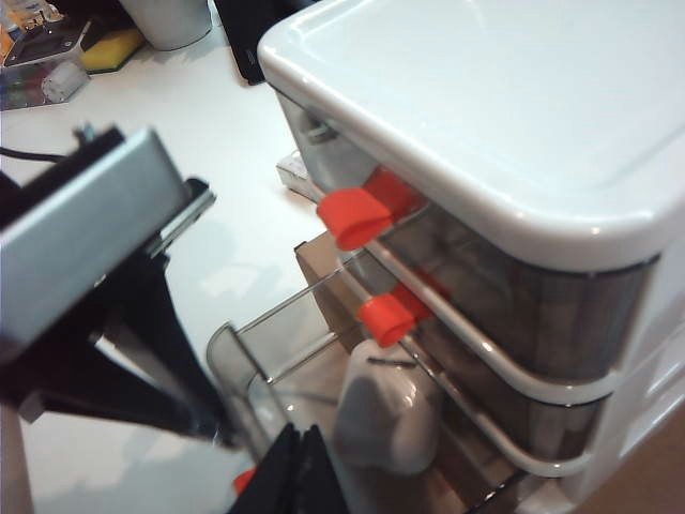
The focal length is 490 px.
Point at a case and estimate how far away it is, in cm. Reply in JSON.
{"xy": [389, 418], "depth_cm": 20.2}
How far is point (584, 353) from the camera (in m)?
0.108
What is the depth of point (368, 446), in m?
0.201
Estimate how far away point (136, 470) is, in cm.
33.9
